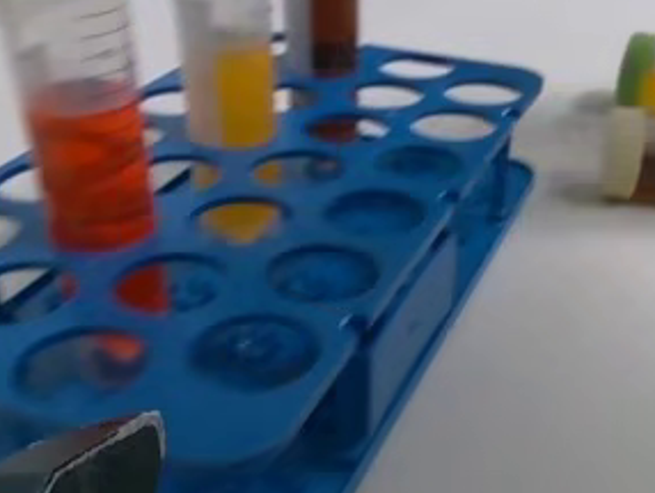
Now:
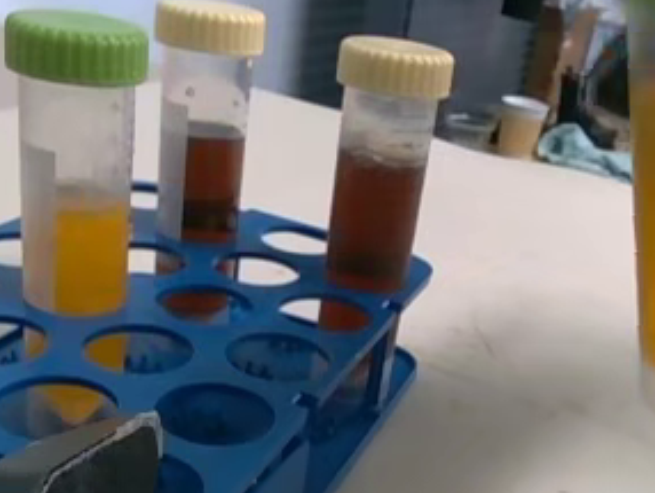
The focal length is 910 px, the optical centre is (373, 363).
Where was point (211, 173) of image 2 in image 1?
[332, 11]
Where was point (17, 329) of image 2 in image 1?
[191, 165]
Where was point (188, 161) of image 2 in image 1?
[312, 2]
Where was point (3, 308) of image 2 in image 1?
[177, 149]
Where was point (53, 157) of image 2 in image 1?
[209, 3]
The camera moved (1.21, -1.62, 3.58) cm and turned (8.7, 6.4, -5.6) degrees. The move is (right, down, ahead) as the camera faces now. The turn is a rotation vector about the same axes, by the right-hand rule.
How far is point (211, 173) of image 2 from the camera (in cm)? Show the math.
Same point in image 1: (332, 11)
Lens distortion: small
Corrected for the turn = (332, 11) rotated by (-8.7, -6.4, 5.6) degrees = (260, 153)
Disparity in x = 260 - 211 = 49 px
Pixels from centre = 260 - 373 = -113 px
Depth = (focal length · move right - pixels from centre · move ahead) / disparity = (910 · 1.21 - (-113) · 3.58) / 49 = (1101.1 - (-404.54)) / 49 = 1505.64 / 49 = 30.7 cm
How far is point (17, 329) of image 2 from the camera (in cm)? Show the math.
Same point in image 1: (191, 165)
Lens distortion: small
Corrected for the turn = (191, 165) rotated by (-8.7, -6.4, 5.6) degrees = (102, 281)
Disparity in x = 102 - 17 = 85 px
Pixels from centre = 102 - 373 = -271 px
Depth = (focal length · move right - pixels from centre · move ahead) / disparity = (910 · 1.21 - (-271) · 3.58) / 85 = (1101.1 - (-970.18)) / 85 = 2071.28 / 85 = 24.4 cm
